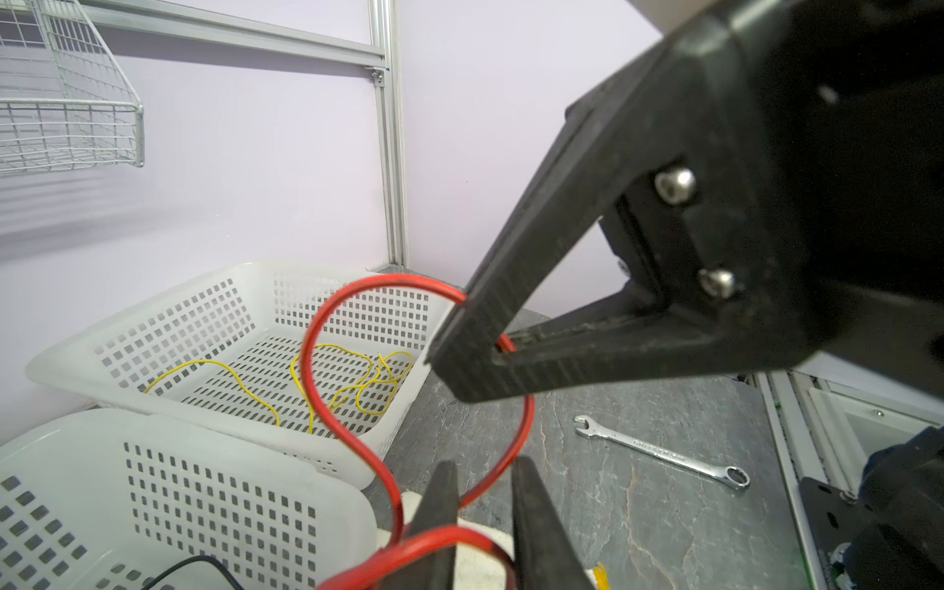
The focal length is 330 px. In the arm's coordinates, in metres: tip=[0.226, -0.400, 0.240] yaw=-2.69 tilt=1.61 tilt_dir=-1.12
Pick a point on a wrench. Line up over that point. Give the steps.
Wrench: at (732, 476)
Where the gripper would land: (475, 482)
Error right in the picture: about 0.280 m
Error up in the picture: about 0.173 m
Picture right, in the arm's axes = (cos(yaw), sin(yaw)) = (cos(-2.69), sin(-2.69)) = (-0.900, -0.436)
Picture up, in the arm's axes = (-sin(yaw), cos(yaw)) = (0.436, -0.900)
Move = error right * picture right + error up * picture up = 0.280 * (-0.900, -0.436) + 0.173 * (0.436, -0.900) = (-0.177, -0.278) m
New position = tip + move = (0.226, -0.400) + (-0.177, -0.278) = (0.049, -0.678) m
Distance to move = sqrt((-0.177)^2 + (-0.278)^2) = 0.330 m
Lined up already (within 0.02 m)? 0.330 >= 0.02, so no
